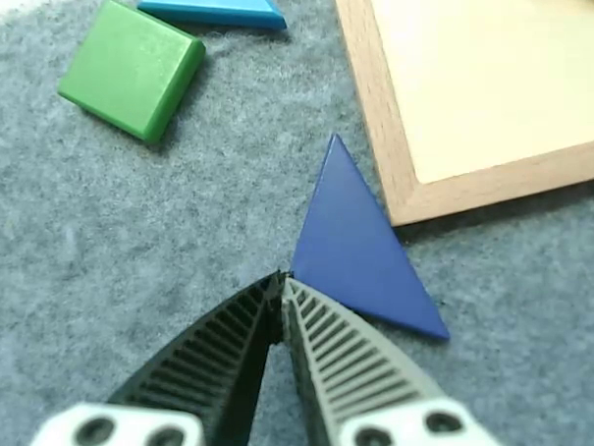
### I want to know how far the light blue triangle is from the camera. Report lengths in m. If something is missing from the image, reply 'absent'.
Approx. 0.135 m.

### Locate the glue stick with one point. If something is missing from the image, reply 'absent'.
absent

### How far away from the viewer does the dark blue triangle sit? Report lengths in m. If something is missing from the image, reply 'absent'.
Approx. 0.125 m.

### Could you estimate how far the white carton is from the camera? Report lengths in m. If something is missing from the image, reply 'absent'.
absent

